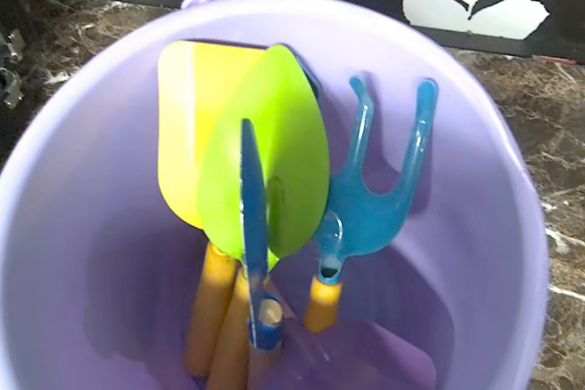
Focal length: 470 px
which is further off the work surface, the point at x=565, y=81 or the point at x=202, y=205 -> the point at x=202, y=205
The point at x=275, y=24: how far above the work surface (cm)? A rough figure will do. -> 17 cm
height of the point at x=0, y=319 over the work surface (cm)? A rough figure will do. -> 18 cm
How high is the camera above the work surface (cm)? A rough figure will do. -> 35 cm
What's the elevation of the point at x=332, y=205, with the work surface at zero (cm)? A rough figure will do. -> 11 cm
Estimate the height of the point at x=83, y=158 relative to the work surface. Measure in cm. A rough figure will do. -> 17 cm
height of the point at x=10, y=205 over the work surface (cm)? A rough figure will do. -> 18 cm
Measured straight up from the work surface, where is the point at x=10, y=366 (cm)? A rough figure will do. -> 18 cm
